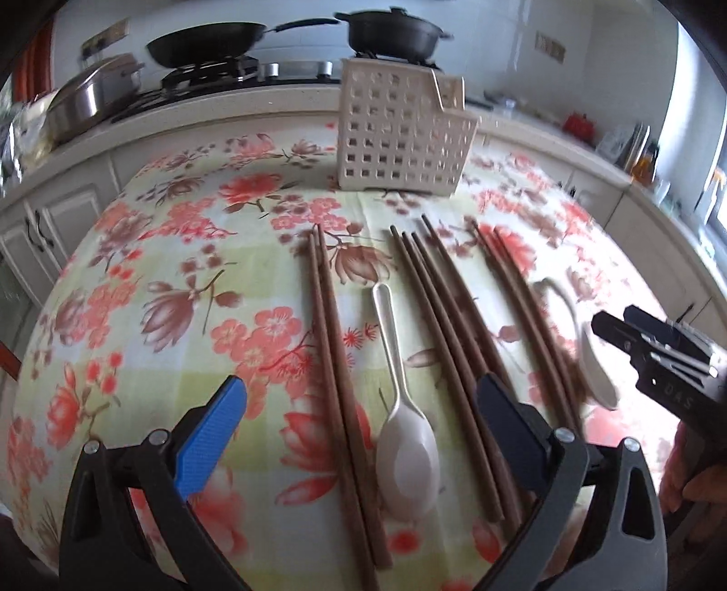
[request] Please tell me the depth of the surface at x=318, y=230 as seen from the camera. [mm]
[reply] around 239 mm
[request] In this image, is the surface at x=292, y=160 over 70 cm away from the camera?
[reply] no
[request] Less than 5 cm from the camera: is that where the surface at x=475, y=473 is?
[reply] no
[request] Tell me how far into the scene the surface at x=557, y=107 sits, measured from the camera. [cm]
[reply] around 81.9 cm
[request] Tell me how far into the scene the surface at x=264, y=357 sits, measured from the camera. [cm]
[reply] around 16.1 cm
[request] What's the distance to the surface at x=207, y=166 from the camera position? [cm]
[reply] around 33.1 cm
